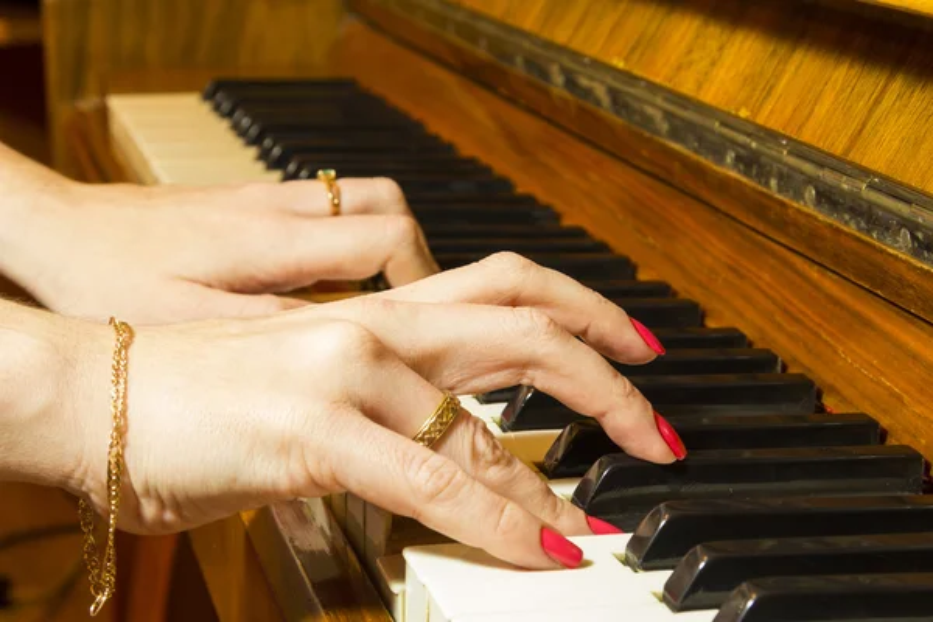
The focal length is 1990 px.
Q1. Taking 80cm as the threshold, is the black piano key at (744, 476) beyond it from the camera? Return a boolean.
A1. False

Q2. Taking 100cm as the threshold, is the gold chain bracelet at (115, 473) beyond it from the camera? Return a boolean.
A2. False

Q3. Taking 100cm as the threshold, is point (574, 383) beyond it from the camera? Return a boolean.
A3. False

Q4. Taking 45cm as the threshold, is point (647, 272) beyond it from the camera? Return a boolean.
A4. True

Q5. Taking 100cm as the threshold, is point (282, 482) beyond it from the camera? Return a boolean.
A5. False

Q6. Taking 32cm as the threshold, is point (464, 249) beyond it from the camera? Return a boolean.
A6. True

